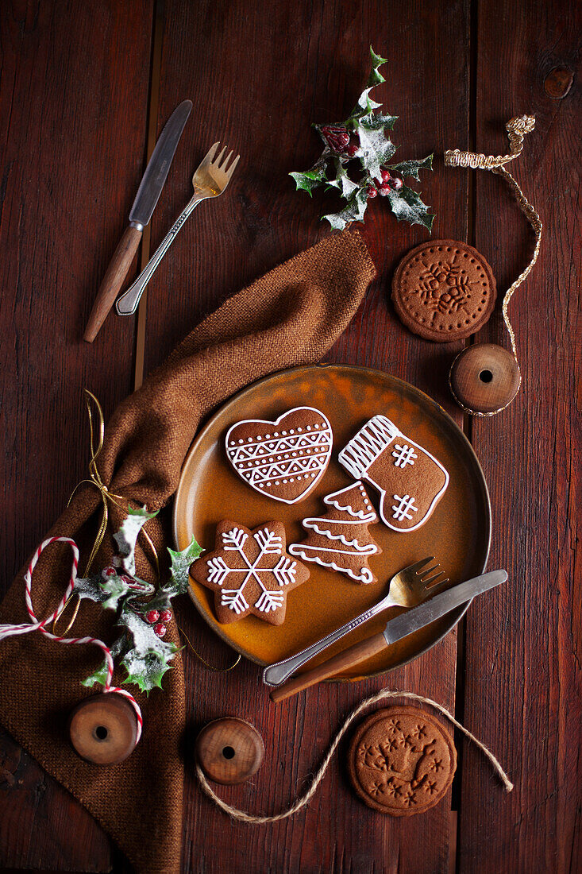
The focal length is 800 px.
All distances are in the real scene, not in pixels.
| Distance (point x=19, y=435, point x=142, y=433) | 0.11 m |
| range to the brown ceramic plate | 0.63 m |
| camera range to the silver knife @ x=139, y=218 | 0.66 m |
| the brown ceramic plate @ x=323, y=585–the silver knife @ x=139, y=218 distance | 0.34 m |
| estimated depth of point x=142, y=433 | 0.63 m |
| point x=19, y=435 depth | 0.66 m |
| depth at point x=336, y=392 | 0.64 m |
